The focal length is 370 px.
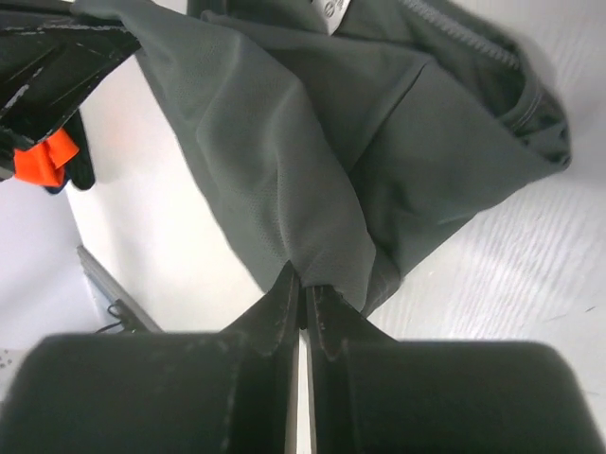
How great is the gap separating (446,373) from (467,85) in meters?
0.159

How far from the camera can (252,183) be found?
156 mm

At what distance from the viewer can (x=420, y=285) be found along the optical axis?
221 millimetres

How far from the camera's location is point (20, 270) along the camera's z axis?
2.610 feet

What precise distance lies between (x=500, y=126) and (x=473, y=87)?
0.022 meters

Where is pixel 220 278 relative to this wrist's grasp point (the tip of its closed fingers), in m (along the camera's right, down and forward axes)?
(-0.089, 0.033, 0.249)

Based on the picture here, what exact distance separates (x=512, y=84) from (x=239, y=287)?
29.7cm

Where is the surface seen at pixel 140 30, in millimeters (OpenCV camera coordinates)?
(-77, -95, 173)

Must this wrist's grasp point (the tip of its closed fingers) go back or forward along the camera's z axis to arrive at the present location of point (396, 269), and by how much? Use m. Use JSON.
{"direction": "forward", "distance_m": 0.061}

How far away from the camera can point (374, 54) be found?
0.584 ft

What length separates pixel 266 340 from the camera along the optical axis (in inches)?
2.94

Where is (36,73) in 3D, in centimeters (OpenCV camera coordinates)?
(-12.8, -7.6, 17.5)

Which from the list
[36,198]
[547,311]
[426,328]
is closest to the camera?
[547,311]

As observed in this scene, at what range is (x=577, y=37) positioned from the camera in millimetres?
133

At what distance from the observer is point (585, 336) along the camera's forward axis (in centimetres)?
16.8

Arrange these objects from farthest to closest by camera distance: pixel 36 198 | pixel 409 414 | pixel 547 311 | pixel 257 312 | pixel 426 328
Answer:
1. pixel 36 198
2. pixel 426 328
3. pixel 547 311
4. pixel 257 312
5. pixel 409 414

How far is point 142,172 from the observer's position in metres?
0.438

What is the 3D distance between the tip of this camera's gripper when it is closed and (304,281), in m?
0.033

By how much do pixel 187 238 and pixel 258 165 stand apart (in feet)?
0.937

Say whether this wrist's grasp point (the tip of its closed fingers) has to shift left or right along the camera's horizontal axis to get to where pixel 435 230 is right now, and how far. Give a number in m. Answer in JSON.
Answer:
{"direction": "right", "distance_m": 0.067}

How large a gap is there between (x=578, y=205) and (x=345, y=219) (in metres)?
0.099

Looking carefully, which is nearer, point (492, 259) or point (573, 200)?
point (573, 200)

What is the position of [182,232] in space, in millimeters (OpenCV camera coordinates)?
(-139, 1, 422)

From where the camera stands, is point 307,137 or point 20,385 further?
point 307,137

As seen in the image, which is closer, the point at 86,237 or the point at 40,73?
the point at 40,73

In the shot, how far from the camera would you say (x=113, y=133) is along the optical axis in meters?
0.456

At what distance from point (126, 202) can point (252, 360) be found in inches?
21.00
